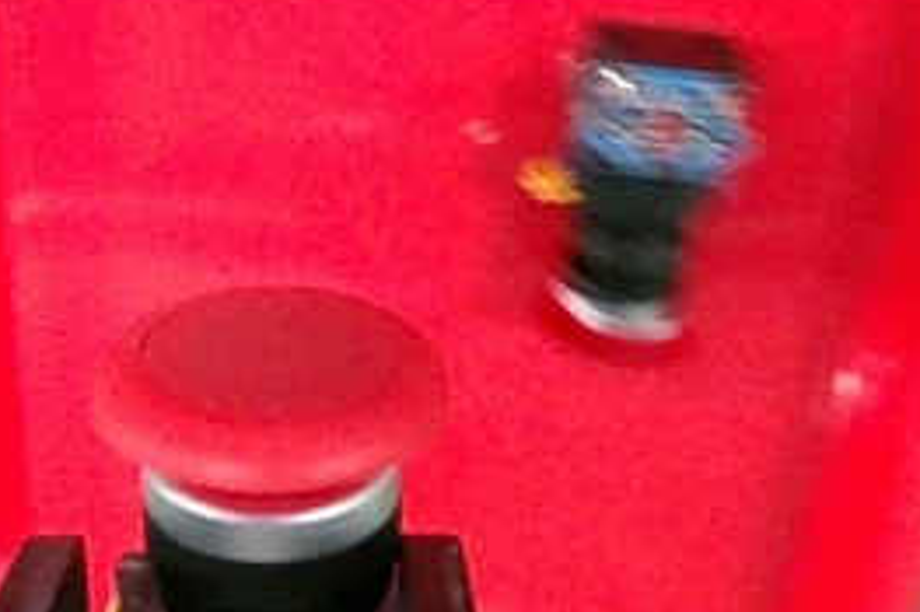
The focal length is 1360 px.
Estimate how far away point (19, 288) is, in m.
0.346
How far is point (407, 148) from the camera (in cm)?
32.1
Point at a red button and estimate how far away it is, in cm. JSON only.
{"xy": [267, 393], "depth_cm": 14.7}
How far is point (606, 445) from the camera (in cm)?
35.6
